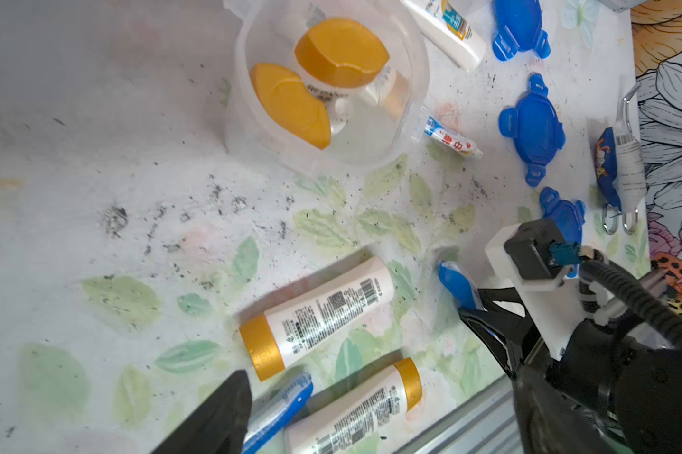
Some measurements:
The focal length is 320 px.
Q: Estimate the label-up bottle seen at 284,333's real width, not how big it looks in the image.
A) 1.6 cm
B) 5.0 cm
C) 3.4 cm
D) 2.3 cm
A: C) 3.4 cm
Q: I'd like the distance from the camera to the label-up bottle seen at 284,333.
A) 10.5 cm
B) 5.0 cm
C) 22.1 cm
A: C) 22.1 cm
Q: Length of the label-up bottle seen at 284,333?
A) 16.3 cm
B) 11.2 cm
C) 7.7 cm
A: B) 11.2 cm
